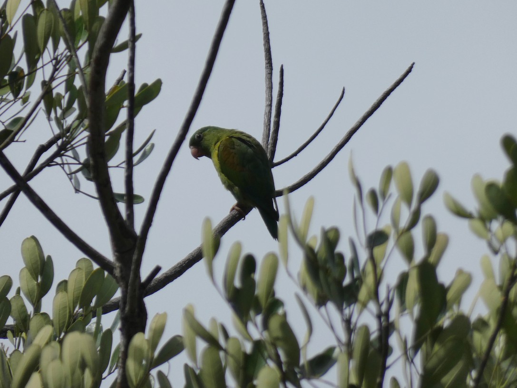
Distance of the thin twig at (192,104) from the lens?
111.5 centimeters.
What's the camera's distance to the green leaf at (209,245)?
97.5 centimeters.
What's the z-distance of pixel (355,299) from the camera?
99.5 centimeters.
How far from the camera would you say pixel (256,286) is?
99.0 centimeters.
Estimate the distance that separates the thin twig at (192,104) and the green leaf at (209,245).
22.6 centimeters.
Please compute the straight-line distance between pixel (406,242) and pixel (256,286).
18.8 centimeters.
